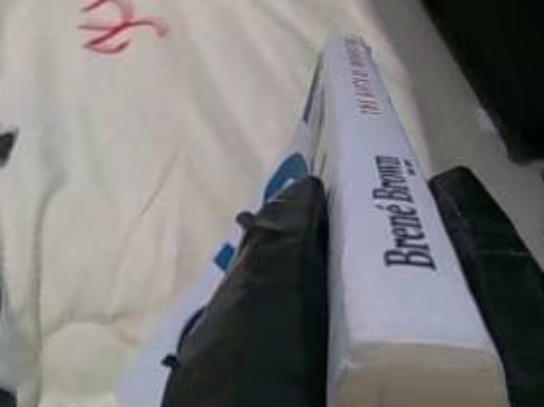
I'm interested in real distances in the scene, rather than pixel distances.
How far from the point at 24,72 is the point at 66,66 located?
0.022 metres

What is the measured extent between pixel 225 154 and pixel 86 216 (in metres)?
0.086

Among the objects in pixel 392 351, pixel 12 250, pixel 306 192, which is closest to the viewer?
pixel 392 351

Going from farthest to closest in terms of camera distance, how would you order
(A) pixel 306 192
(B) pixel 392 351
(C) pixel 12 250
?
(C) pixel 12 250, (A) pixel 306 192, (B) pixel 392 351

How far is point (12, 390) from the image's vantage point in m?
0.344

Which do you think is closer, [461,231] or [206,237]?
[461,231]

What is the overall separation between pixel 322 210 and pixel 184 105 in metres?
0.347

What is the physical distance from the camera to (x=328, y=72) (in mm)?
146

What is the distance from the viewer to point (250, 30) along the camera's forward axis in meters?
0.469

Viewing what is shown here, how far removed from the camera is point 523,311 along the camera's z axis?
0.238 ft

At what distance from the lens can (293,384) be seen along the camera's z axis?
0.068 meters

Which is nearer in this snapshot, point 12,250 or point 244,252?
point 244,252

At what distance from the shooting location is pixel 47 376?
14.19 inches

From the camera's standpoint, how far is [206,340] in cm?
7.4

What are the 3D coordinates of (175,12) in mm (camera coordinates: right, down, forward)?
(-58, -114, 459)

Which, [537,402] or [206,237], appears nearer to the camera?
[537,402]

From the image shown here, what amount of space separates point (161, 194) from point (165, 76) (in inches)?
2.85

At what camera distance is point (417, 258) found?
7.4 centimetres

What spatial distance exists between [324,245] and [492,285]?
0.019 m

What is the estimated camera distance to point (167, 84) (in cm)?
43.1

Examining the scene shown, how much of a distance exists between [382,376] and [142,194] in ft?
1.127

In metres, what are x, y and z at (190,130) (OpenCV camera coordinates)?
(-0.044, -0.040, 0.425)

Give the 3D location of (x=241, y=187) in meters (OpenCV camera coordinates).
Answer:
(-0.016, -0.010, 0.423)
